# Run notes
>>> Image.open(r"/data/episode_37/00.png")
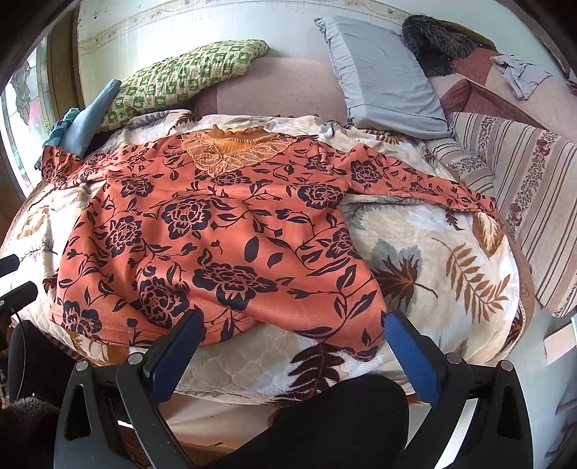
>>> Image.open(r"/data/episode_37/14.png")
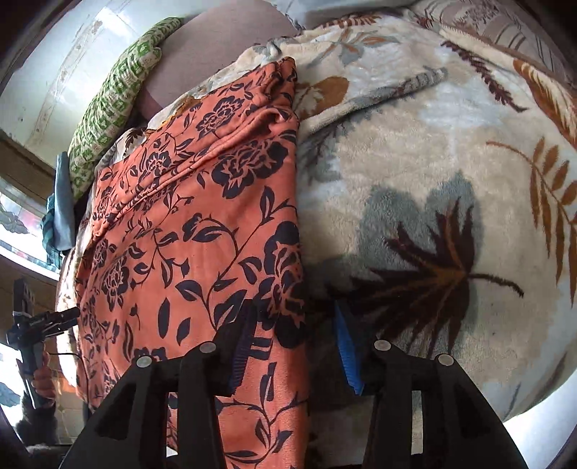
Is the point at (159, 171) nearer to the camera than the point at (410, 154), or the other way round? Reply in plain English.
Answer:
Comparing the point at (410, 154) and the point at (159, 171), the smaller distance from the camera belongs to the point at (410, 154).
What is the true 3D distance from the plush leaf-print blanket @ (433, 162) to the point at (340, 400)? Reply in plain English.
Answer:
The Euclidean distance from the plush leaf-print blanket @ (433, 162) to the point at (340, 400) measures 167 millimeters.
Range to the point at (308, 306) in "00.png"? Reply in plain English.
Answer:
The estimated depth of the point at (308, 306) in "00.png" from the camera is 191 millimeters.
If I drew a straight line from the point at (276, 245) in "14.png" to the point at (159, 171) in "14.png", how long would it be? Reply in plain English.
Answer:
Measured in 3D, the distance from the point at (276, 245) in "14.png" to the point at (159, 171) in "14.png" is 225 millimeters.
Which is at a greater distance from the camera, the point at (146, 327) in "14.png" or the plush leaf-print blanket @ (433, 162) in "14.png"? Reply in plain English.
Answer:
Comparing the plush leaf-print blanket @ (433, 162) in "14.png" and the point at (146, 327) in "14.png", the more distant object is the point at (146, 327) in "14.png".
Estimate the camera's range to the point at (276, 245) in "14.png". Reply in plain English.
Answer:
Seen from the camera, the point at (276, 245) in "14.png" lies at a depth of 136 millimeters.
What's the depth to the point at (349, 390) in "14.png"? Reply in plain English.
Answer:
From the lens, the point at (349, 390) in "14.png" is about 105 millimeters away.
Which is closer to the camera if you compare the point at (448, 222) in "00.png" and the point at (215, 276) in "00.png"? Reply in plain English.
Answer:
When the point at (448, 222) in "00.png" and the point at (215, 276) in "00.png" are compared by distance to the camera, the closer is the point at (215, 276) in "00.png".
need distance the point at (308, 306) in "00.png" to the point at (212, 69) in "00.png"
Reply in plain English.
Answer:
The real-world distance between the point at (308, 306) in "00.png" and the point at (212, 69) in "00.png" is approximately 714 millimeters.
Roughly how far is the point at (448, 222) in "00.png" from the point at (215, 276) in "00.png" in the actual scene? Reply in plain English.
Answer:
The segment joining the point at (448, 222) in "00.png" and the point at (215, 276) in "00.png" has a length of 422 millimeters.
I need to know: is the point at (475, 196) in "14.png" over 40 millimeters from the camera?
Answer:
Yes.
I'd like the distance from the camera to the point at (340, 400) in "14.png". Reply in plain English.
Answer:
Relative to the camera, the point at (340, 400) in "14.png" sits at a depth of 104 millimeters.
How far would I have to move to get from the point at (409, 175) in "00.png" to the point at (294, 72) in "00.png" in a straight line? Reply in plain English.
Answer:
Measured in 3D, the distance from the point at (409, 175) in "00.png" to the point at (294, 72) in "00.png" is 518 millimeters.
